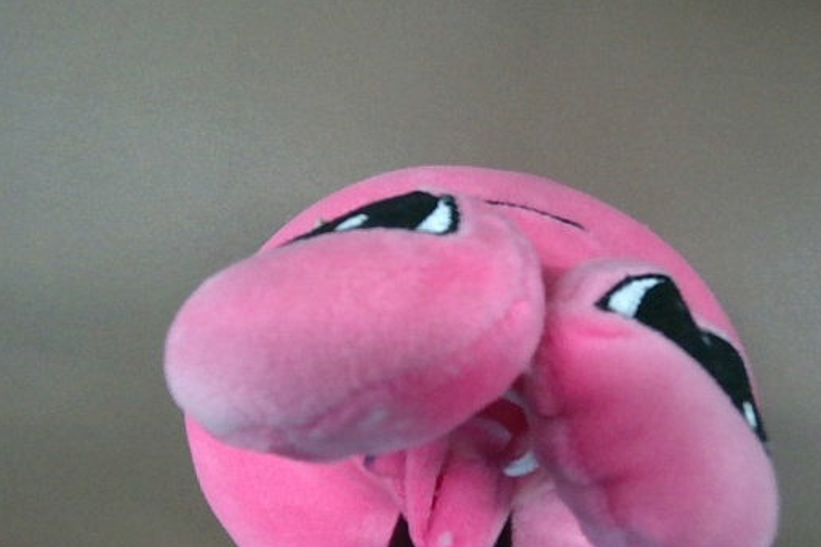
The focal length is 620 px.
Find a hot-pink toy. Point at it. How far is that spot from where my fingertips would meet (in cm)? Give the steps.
Where the fingertips would meet: pixel (460, 539), depth ~ 16.4 cm
Hot-pink toy: pixel (456, 351), depth ~ 10.5 cm
Ahead = object depth - fingertip depth = 10.5 - 16.4 = -5.9 cm
Right of the fingertips ~ 0.3 cm
Down from the fingertips ~ -5.4 cm
Total distance = sqrt(ahead**2 + right**2 + down**2) = sqrt((-5.9)**2 + 0.3**2 + (-5.4)**2) = 8.0 cm
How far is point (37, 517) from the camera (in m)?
0.259
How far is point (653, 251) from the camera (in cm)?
23.0
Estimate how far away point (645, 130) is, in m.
0.265
